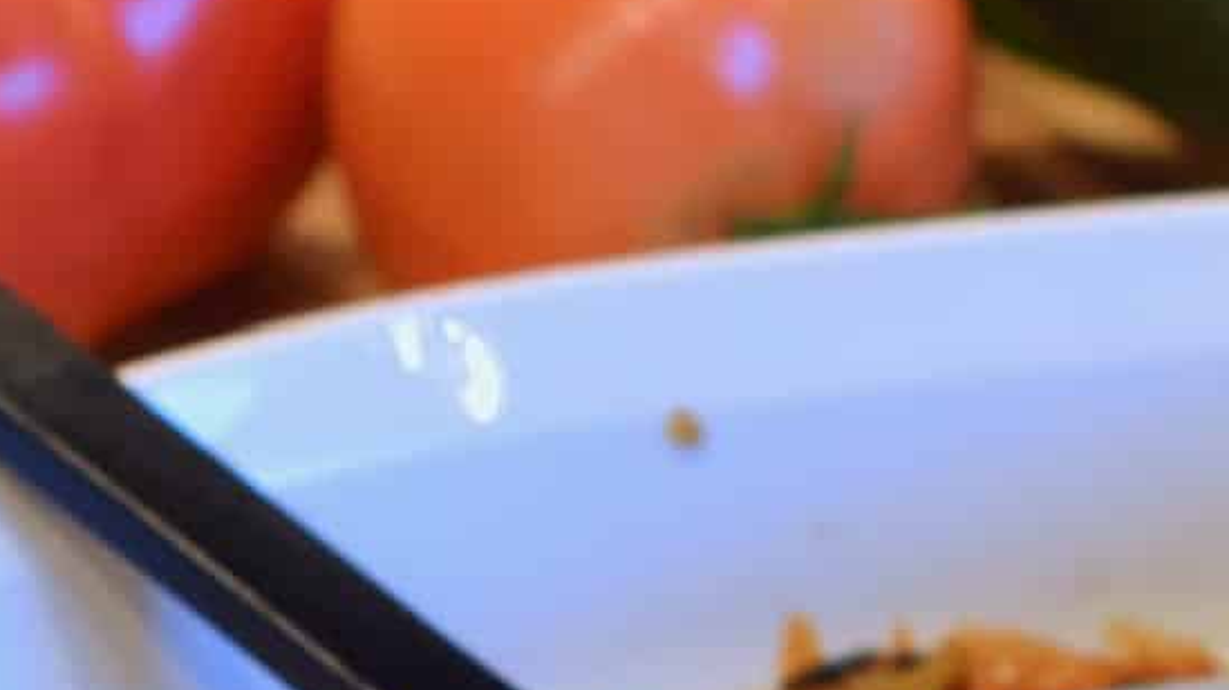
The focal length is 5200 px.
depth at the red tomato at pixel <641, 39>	638mm
